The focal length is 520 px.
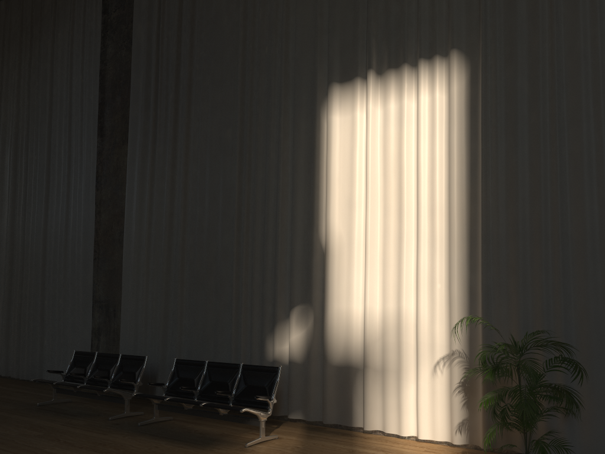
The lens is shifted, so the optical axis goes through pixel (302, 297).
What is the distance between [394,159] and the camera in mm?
6211

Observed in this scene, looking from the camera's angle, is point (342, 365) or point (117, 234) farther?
point (117, 234)

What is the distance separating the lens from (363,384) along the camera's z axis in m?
6.22

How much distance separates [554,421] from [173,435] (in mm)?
4132

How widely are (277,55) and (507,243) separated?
13.8 feet

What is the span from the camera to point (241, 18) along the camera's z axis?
25.1 ft

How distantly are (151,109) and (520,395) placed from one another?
734 cm

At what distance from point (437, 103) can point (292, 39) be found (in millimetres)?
2538

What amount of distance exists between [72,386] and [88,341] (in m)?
2.40

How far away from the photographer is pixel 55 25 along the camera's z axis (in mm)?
10600

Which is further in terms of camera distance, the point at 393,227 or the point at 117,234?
the point at 117,234

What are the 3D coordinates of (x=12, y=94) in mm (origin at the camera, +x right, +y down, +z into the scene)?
(-6411, -4487, 11486)

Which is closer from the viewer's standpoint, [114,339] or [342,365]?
[342,365]

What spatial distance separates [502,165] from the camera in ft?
18.0

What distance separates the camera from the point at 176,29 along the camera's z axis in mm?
8463

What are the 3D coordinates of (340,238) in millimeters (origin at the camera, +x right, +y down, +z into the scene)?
(483, -744, 6585)

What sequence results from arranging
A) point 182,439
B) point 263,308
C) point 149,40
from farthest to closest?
1. point 149,40
2. point 263,308
3. point 182,439

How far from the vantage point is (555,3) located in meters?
5.25

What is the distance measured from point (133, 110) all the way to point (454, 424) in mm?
7377

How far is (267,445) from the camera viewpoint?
5699 millimetres

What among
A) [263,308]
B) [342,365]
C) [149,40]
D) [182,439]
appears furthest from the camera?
[149,40]

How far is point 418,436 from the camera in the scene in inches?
230

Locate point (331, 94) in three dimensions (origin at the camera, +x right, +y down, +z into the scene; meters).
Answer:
(0.38, -2.61, 6.70)
